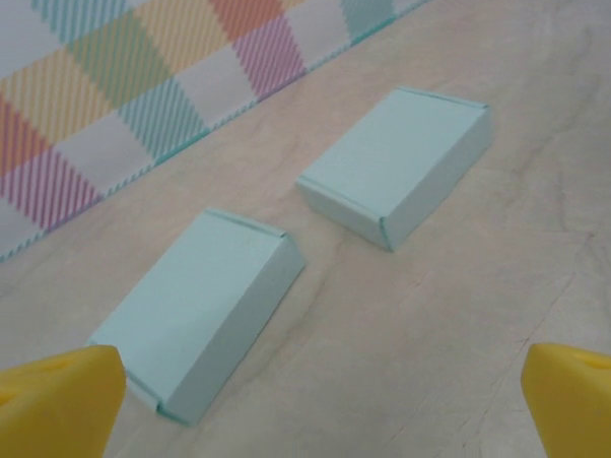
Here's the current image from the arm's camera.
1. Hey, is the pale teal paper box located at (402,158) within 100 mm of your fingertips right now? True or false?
false
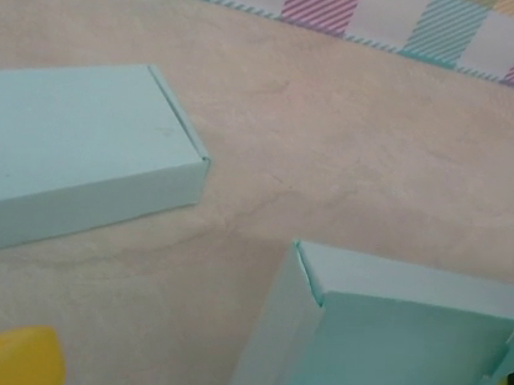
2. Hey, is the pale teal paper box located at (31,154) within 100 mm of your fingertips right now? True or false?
false
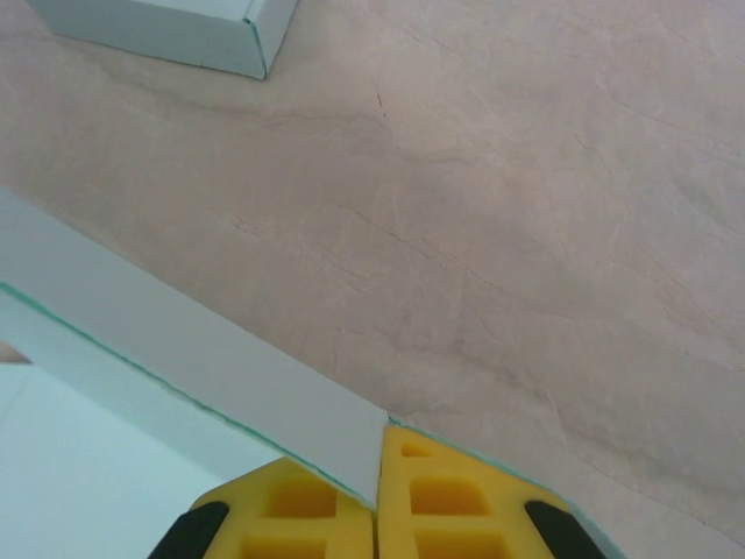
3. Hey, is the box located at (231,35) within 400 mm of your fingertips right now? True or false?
true
